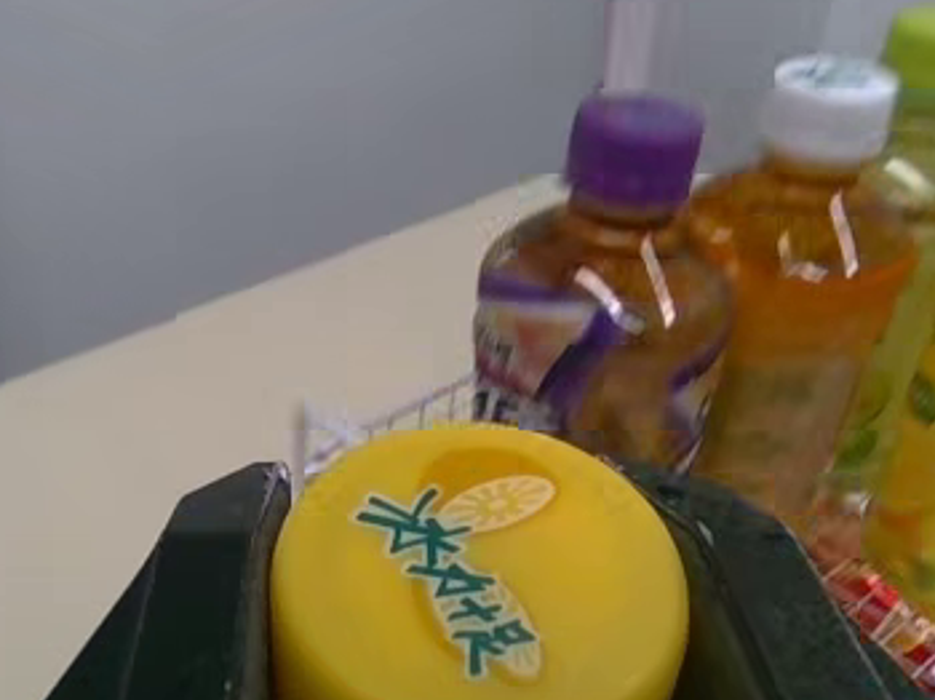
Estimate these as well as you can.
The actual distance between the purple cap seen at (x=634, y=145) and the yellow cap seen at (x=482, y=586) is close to 18.0cm.
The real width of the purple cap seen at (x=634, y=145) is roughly 2.9cm.
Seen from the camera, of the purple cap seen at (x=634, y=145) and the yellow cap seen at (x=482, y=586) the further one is the purple cap.
